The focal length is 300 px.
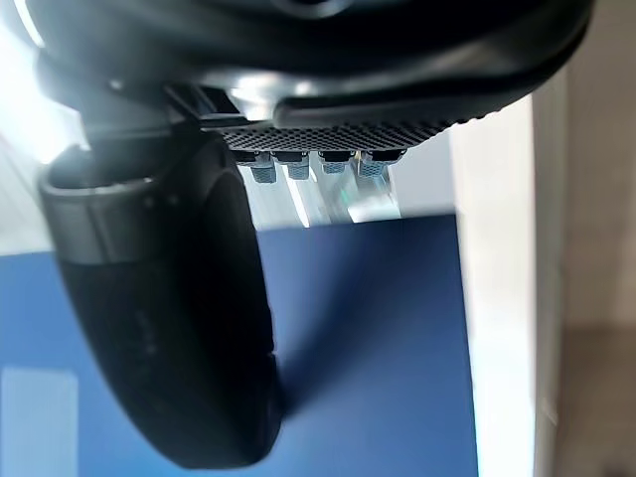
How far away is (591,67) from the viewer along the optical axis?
173mm

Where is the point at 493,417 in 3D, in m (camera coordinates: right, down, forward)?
(0.093, 0.098, 0.165)

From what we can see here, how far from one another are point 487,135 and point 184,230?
0.169m

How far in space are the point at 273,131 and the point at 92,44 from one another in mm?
32

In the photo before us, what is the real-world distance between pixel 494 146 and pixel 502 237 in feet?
0.164

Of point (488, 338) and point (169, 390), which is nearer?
point (169, 390)

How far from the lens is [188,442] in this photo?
0.070 m

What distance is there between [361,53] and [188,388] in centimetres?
6.8

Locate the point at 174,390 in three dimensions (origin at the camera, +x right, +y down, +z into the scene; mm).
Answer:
(-30, 30, 60)

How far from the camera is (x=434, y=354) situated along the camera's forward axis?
12.6 centimetres

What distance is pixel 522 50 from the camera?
0.046 m

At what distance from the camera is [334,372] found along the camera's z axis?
0.131m

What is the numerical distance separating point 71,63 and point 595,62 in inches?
9.72

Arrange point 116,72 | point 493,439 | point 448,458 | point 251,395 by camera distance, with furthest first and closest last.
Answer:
point 493,439 → point 448,458 → point 251,395 → point 116,72

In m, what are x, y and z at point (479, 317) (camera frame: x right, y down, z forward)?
(0.088, 0.043, 0.171)

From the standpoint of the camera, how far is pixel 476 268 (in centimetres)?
17.0

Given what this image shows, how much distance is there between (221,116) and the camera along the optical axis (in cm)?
5.7

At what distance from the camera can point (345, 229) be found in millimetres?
142

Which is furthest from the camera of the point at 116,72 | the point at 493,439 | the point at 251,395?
the point at 493,439

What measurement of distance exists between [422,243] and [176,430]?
0.110 metres

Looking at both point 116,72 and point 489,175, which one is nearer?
point 116,72

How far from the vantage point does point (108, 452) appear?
164 millimetres

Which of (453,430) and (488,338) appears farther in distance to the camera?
(488,338)
